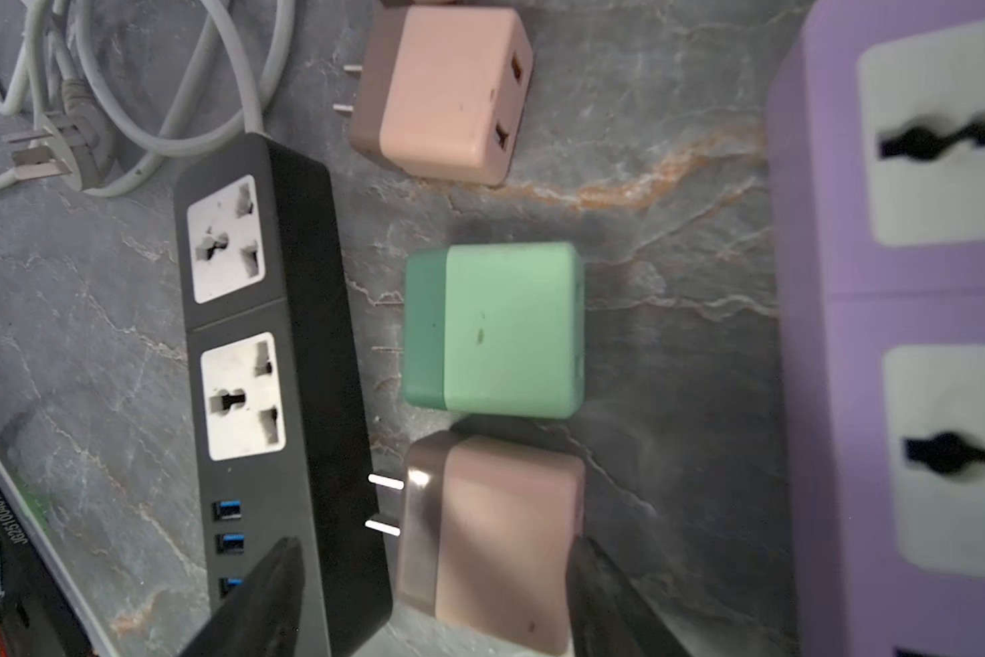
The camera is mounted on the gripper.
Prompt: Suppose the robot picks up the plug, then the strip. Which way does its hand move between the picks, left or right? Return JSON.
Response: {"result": "left"}

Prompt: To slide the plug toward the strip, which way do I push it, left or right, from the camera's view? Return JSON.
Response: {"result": "left"}

